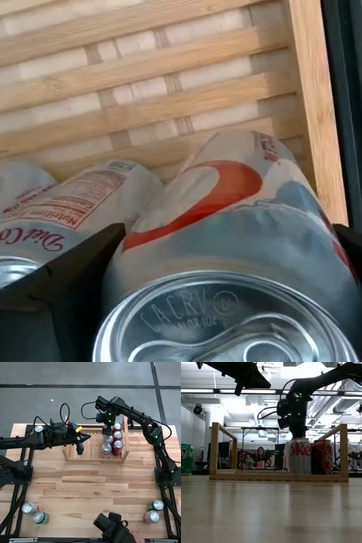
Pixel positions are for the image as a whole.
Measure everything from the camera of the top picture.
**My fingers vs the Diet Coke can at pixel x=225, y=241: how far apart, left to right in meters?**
0.005 m left

